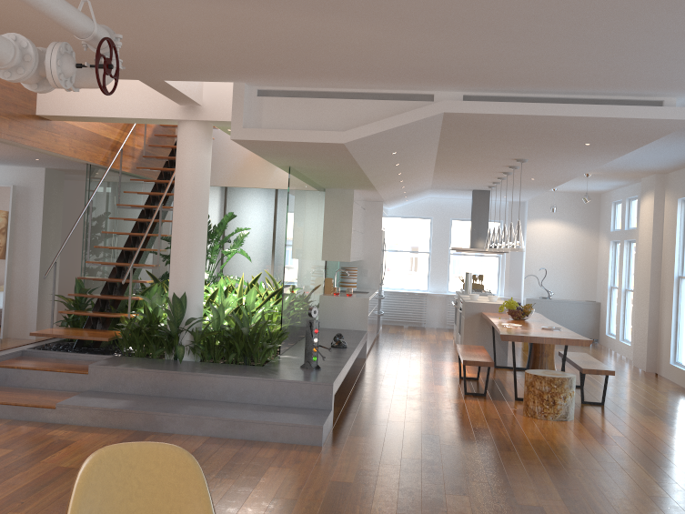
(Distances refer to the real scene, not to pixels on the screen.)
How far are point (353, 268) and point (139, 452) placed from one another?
981 centimetres

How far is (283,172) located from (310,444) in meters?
6.18

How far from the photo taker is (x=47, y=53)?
11.7 feet

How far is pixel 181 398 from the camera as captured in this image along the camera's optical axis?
6696mm

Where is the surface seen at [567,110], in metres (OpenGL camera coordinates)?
(1.64, 1.07, -5.92)

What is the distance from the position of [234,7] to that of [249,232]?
7666 millimetres

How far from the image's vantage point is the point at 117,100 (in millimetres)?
7394

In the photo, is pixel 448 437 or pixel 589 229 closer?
pixel 448 437

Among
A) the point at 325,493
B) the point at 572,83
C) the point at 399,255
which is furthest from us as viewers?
the point at 399,255

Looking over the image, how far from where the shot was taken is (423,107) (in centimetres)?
602

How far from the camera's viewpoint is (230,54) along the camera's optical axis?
522 centimetres

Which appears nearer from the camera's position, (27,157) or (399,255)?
(27,157)

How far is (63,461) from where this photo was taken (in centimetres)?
520

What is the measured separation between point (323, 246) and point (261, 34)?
6395 mm

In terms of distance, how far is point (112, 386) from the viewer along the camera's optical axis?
22.3ft

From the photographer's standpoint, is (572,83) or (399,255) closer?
(572,83)

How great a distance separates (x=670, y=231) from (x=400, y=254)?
20.2 ft

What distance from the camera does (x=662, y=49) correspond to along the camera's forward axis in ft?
15.2

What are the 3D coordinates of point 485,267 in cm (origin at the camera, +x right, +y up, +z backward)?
(279, -19, -1590)

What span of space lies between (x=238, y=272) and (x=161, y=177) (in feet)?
7.35

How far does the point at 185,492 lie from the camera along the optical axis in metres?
2.86

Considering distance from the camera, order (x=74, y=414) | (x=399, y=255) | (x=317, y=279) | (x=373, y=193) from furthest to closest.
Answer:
(x=399, y=255) > (x=373, y=193) > (x=317, y=279) > (x=74, y=414)

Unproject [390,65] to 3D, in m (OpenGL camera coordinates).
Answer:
(0.32, 1.27, -5.36)
